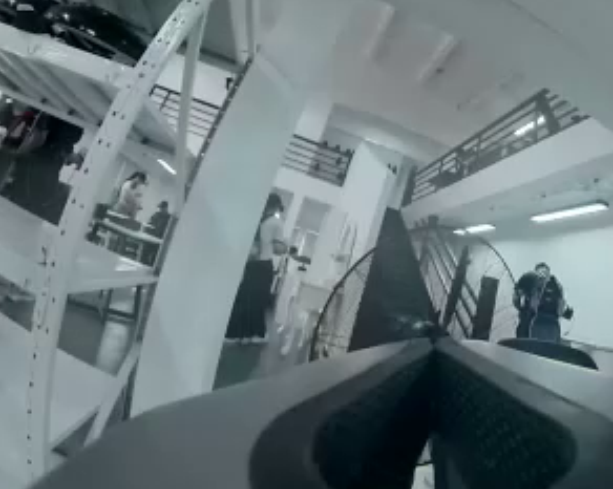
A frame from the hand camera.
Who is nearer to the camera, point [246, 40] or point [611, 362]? The nearer one is point [246, 40].
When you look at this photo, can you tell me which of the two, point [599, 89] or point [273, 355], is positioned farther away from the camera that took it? point [273, 355]
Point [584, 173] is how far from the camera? The camera is 207 cm from point [584, 173].
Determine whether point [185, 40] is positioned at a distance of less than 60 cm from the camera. no
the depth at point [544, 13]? 111 cm.
